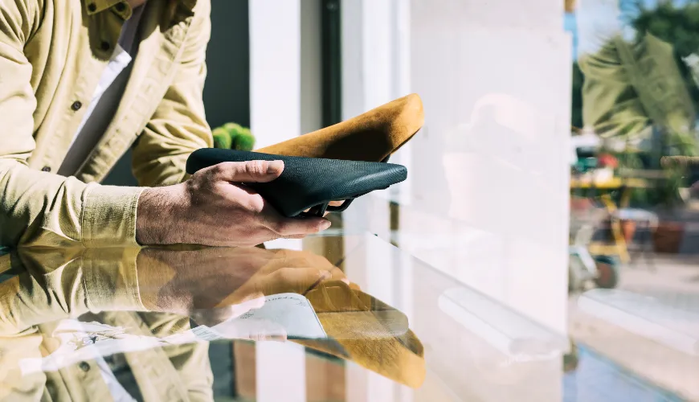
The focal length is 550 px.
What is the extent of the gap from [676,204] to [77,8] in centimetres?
286

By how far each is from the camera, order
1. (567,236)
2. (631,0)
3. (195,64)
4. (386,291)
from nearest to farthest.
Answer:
(386,291)
(195,64)
(631,0)
(567,236)

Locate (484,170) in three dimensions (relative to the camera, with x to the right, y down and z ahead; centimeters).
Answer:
(65, -15, 267)

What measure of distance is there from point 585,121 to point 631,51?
0.36 meters

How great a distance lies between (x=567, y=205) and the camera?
2.79m

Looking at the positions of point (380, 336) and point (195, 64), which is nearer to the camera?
point (380, 336)

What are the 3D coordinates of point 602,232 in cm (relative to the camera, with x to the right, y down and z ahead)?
(148, 19, 321)

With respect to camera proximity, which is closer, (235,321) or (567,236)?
(235,321)

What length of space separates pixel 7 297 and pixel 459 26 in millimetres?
2436

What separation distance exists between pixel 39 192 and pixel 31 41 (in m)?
0.27

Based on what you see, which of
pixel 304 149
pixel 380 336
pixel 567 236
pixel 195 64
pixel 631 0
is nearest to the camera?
pixel 380 336

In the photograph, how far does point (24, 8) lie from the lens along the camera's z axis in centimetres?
62

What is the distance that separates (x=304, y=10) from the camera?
290 centimetres

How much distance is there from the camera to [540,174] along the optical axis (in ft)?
8.47

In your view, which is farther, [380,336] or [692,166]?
[692,166]

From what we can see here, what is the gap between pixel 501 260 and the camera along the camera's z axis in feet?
9.32

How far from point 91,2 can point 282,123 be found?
2003mm

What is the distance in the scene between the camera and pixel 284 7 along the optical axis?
273 centimetres

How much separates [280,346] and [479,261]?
9.32 ft

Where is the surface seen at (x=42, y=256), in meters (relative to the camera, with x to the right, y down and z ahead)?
(-0.28, 0.05, 0.51)

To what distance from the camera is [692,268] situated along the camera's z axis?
3.21m

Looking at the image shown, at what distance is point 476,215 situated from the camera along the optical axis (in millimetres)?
2777

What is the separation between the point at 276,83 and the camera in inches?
107
